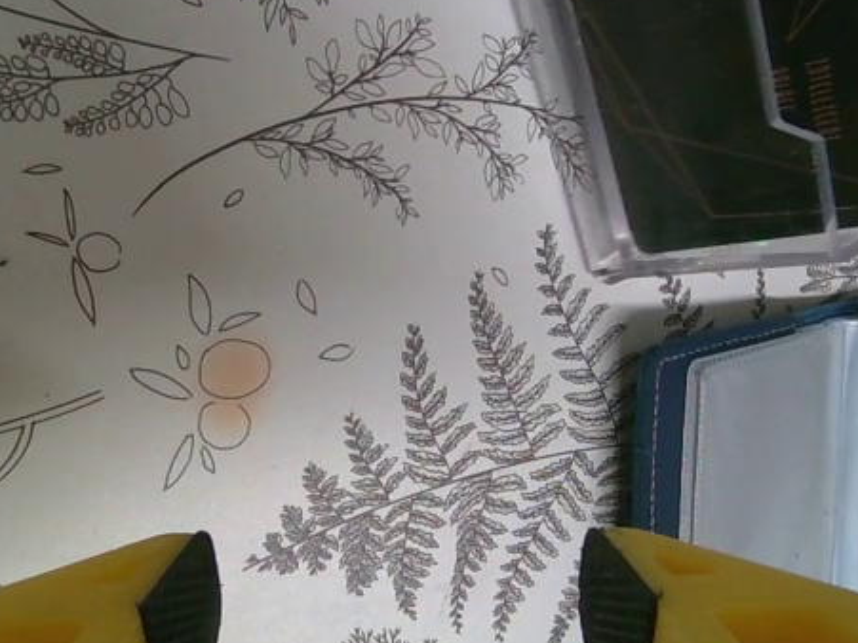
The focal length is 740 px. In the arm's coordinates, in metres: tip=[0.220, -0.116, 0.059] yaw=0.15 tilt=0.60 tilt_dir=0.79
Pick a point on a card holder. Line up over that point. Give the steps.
Card holder: pixel (826, 442)
Where the gripper would land: (271, 458)
Offset right in the picture ≈ 0.154 m
Offset up in the picture ≈ -0.020 m (measured parallel to the ground, though from here the point appears above the landing spot)
Picture right, in the arm's axes = (cos(yaw), sin(yaw)) = (cos(0.15), sin(0.15)) = (0.989, 0.149)
Picture up, in the arm's axes = (-sin(yaw), cos(yaw)) = (-0.149, 0.989)
Move = offset right × picture right + offset up × picture up = 0.154 × (0.989, 0.149) + (-0.020) × (-0.149, 0.989) = (0.155, 0.003) m
Target = tip + move = (0.220, -0.116) + (0.155, 0.003) = (0.375, -0.113) m
Distance to move = √(0.155² + 0.003²) = 0.155 m
Lined up before moving (within 0.02 m)? 0.155 ≥ 0.02, so no
